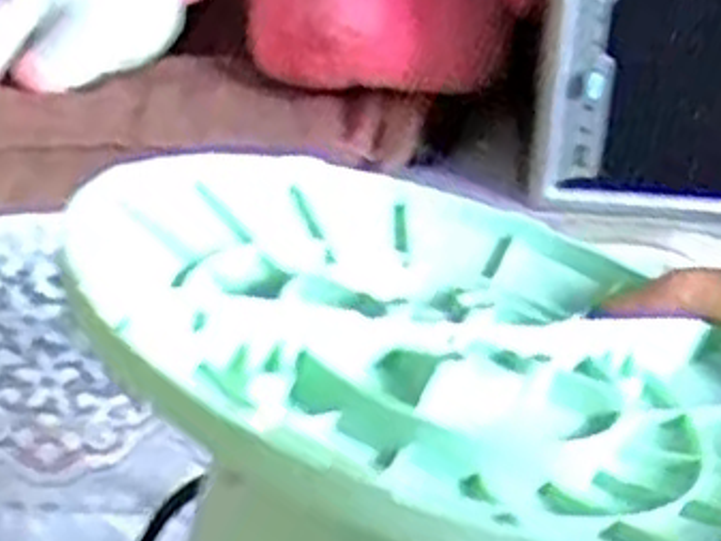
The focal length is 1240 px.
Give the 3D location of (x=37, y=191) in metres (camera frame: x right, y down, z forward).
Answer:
(-0.193, -0.048, 0.764)

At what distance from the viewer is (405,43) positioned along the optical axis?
0.805 meters

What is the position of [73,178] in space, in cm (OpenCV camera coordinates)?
(-17.3, -5.6, 77.1)

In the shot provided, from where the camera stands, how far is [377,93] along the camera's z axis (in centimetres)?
82.4

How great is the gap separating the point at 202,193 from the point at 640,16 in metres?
0.530

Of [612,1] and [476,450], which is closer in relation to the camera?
[476,450]

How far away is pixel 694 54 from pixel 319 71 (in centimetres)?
25.8

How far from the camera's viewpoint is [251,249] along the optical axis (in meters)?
0.402

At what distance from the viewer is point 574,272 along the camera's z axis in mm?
454

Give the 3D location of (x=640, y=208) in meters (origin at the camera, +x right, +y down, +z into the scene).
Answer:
(0.179, -0.040, 0.775)

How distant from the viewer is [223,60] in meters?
0.877

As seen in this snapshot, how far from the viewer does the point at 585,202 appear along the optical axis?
0.779 m

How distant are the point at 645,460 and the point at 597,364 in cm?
4.1

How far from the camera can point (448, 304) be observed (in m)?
0.382

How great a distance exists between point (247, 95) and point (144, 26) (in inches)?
3.64

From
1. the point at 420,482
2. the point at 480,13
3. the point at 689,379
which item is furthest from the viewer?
the point at 480,13

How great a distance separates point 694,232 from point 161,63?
38.8 cm

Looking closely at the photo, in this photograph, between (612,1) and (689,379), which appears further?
(612,1)

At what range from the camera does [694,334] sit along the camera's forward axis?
41.2cm

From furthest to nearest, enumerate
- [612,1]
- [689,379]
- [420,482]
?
1. [612,1]
2. [689,379]
3. [420,482]

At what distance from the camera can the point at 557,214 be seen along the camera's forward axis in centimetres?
78.9

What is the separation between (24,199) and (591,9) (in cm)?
34.9

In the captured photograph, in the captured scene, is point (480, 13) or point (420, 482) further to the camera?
point (480, 13)
